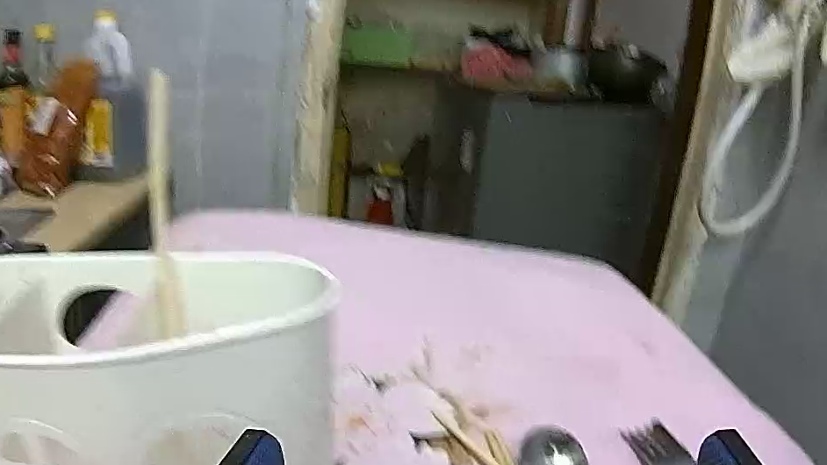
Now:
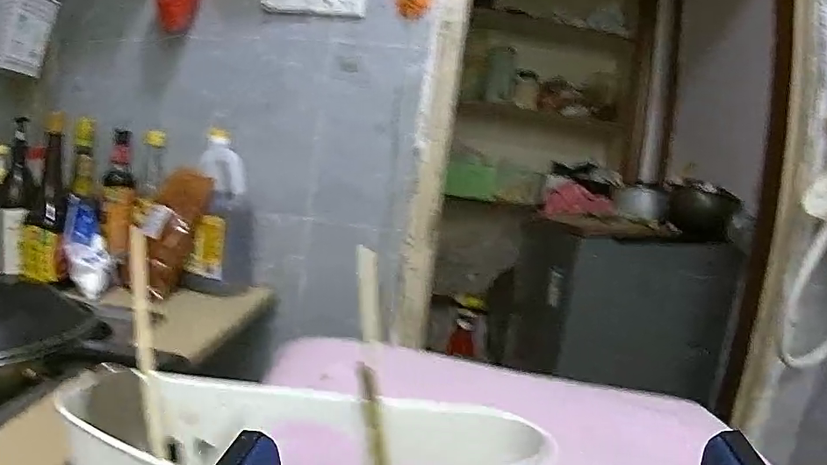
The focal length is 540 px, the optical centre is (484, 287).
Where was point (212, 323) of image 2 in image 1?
[99, 210]
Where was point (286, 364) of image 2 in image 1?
[167, 242]
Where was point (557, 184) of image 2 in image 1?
[475, 49]
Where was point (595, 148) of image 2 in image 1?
[518, 14]
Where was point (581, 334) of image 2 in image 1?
[495, 197]
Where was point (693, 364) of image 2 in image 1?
[614, 229]
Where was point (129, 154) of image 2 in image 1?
[20, 54]
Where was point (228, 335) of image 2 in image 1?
[116, 221]
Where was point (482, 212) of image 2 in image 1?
[399, 79]
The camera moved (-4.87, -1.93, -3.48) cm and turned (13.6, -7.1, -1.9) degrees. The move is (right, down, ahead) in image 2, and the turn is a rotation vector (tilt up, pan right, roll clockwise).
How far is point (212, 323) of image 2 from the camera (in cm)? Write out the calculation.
Same point in image 1: (99, 210)
Lens distortion: too large to triangulate
Estimated depth ~ 63.5 cm
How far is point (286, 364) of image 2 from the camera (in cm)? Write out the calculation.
Same point in image 1: (167, 242)
Lens distortion: too large to triangulate
Estimated depth ~ 52.1 cm
